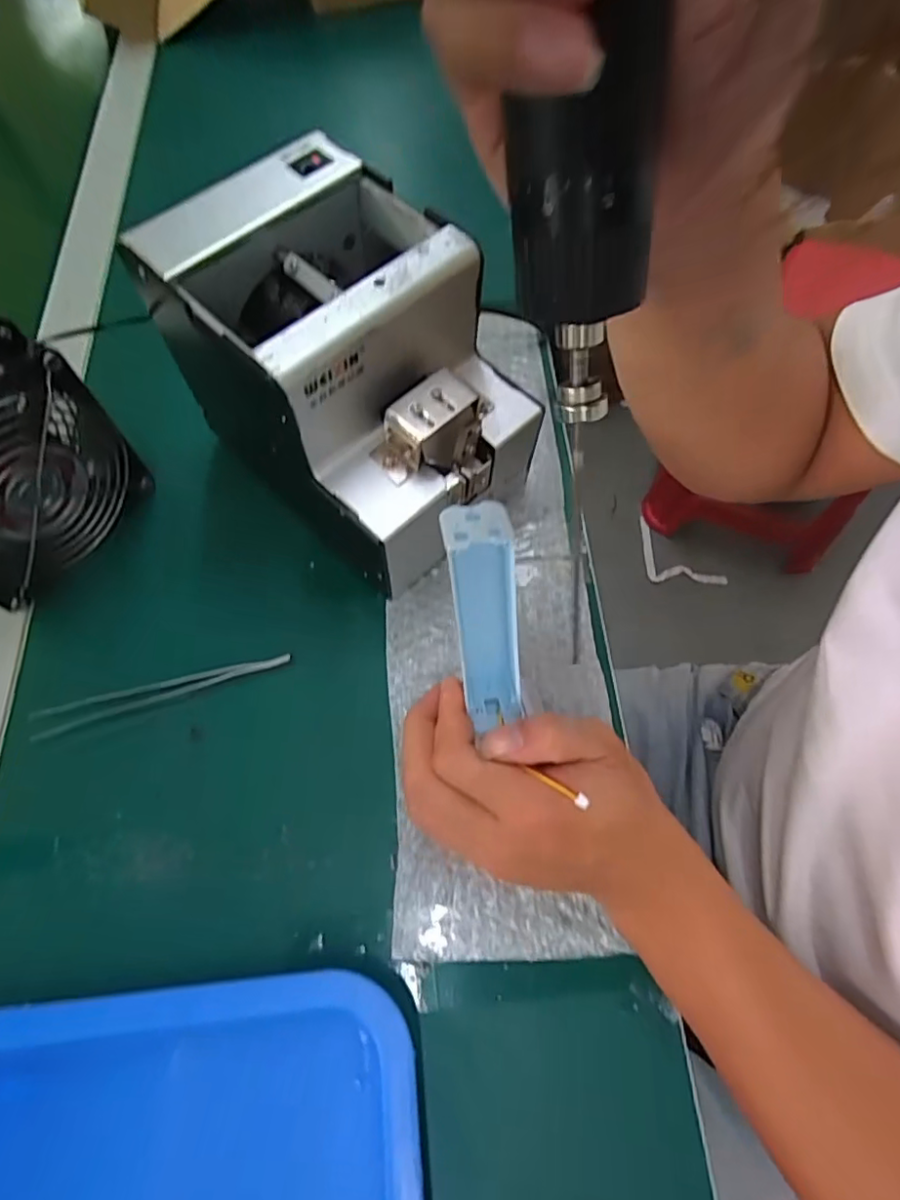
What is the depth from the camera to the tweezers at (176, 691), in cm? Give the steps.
Opposite edges: (34, 727), (291, 653)
Real size across the line of sight: about 15.1 cm
Size in pixels = sqrt((291 - 34)^2 + (727 - 653)^2) = 267 px
Focal length: about 590 px
Distance = focal length * real size / size in pixels = 590 * 15.1 / 267 = 33.4 cm
